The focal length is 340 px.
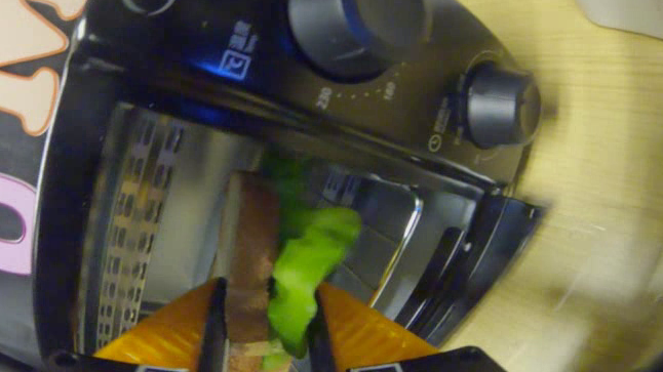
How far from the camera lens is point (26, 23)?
30.6 cm

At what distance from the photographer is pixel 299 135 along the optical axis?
85 millimetres

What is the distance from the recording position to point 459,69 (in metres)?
0.101

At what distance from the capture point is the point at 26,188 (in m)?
0.404

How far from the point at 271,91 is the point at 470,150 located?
7.7cm

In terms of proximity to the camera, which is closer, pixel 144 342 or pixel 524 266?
pixel 144 342

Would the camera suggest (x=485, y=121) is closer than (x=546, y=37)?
Yes

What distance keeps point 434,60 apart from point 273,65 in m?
0.053

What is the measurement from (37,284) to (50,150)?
0.051 m

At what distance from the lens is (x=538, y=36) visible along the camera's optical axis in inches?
6.42

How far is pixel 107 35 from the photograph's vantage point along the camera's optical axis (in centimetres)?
5.1

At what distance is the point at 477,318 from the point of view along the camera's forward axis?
168mm

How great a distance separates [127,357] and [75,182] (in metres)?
0.061

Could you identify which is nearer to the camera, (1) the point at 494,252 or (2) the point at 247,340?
(2) the point at 247,340

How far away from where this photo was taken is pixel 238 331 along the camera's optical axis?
12.2 centimetres

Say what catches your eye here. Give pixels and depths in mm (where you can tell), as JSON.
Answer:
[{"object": "toaster oven", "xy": [181, 73], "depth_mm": 63}, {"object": "wooden table", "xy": [631, 174]}, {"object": "smaller knob", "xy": [499, 106], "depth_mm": 96}, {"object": "brown bread slice", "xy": [247, 247]}, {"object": "green leaf", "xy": [309, 267]}, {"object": "large knob", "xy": [356, 16]}]

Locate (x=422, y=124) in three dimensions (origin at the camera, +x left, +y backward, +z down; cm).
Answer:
(-2.8, -9.9, -2.1)

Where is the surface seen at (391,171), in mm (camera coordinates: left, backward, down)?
(-19, -107, -5)
